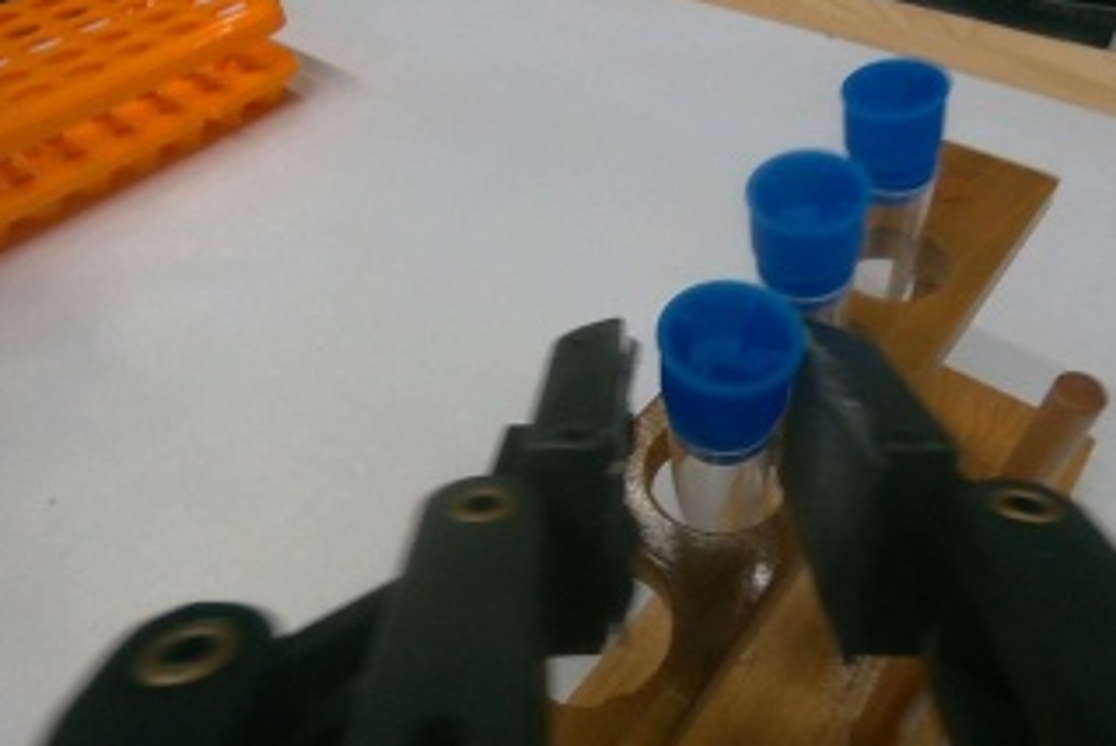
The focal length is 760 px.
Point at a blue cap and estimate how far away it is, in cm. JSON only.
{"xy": [732, 337], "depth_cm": 8.2}
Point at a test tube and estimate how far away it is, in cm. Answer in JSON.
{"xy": [897, 89], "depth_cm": 11.9}
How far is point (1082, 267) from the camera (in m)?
0.264
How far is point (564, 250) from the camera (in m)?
0.290
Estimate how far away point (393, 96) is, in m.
0.378
